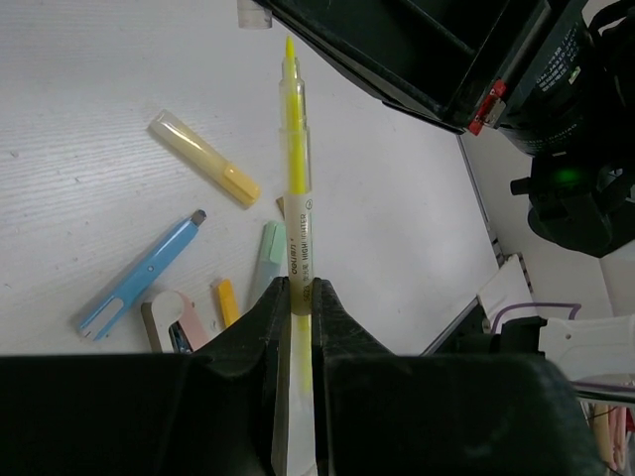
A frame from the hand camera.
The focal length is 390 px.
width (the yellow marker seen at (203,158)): 2.6 centimeters.
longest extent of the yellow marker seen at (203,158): 11.8 centimeters.
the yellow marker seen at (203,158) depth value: 36.8 centimeters.
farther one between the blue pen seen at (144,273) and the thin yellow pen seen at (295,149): The blue pen.
